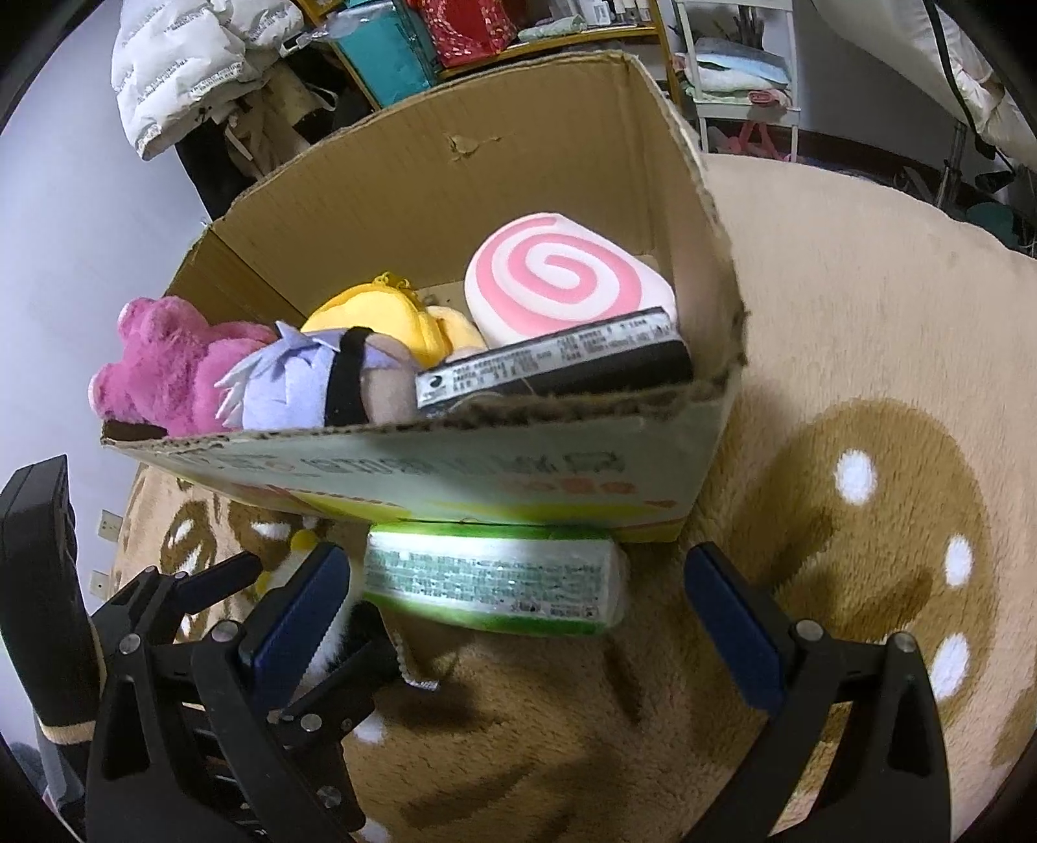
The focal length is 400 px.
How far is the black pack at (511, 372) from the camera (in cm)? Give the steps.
True size ≈ 6.4 cm
Edge pixels: (416, 389), (683, 342)
Size in the image = sqrt((683 - 416)^2 + (389 - 342)^2) = 271 px
Depth = focal length * true size / size in the image = 400 * 6.4 / 271 = 9.4 cm
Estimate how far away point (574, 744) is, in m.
0.112
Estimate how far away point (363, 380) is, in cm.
10.3
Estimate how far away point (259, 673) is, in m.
0.055
